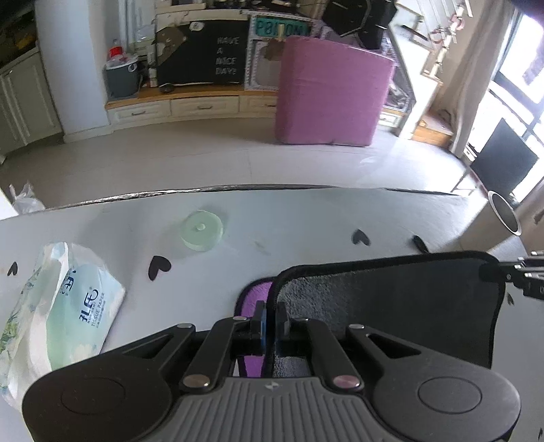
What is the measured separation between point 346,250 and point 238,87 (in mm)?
1668

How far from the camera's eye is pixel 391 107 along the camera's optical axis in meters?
1.747

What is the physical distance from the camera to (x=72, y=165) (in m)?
1.302

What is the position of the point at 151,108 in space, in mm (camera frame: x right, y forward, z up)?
(-845, 1441, 981)

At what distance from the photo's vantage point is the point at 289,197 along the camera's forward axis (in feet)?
1.141

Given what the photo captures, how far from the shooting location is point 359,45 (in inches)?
46.85

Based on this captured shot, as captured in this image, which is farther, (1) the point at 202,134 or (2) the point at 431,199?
(1) the point at 202,134

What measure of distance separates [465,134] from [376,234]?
269.3 cm

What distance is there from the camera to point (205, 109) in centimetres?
155.4

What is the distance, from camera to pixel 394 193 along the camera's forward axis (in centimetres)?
39.0

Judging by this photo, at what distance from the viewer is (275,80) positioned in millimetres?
1441

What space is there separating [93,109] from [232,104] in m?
1.051

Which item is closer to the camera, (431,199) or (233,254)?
(233,254)

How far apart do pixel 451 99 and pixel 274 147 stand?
87.57 inches

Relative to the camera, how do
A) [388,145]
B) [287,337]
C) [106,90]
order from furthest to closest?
[388,145] → [106,90] → [287,337]

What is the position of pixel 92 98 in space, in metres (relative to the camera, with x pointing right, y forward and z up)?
(-1.254, 1.212, 1.049)

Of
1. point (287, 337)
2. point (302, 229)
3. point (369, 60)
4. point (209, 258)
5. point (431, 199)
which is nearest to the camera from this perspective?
point (287, 337)

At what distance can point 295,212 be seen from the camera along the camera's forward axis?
1.100 ft

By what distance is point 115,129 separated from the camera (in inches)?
58.69

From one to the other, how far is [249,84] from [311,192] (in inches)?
60.33

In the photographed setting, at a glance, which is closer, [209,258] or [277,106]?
[209,258]

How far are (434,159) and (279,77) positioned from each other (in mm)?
1599

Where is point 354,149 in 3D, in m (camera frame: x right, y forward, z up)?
(0.619, 1.713, 0.728)
